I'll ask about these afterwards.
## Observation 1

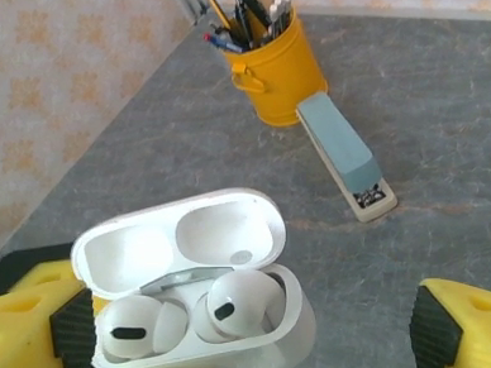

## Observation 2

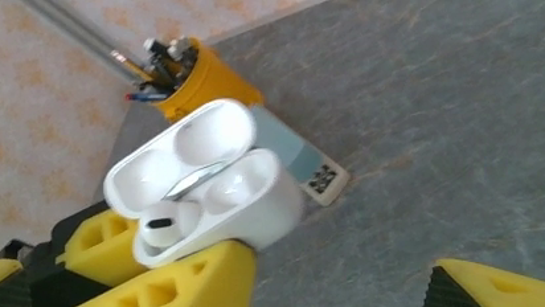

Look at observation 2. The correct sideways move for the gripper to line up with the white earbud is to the left.
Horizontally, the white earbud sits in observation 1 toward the left.
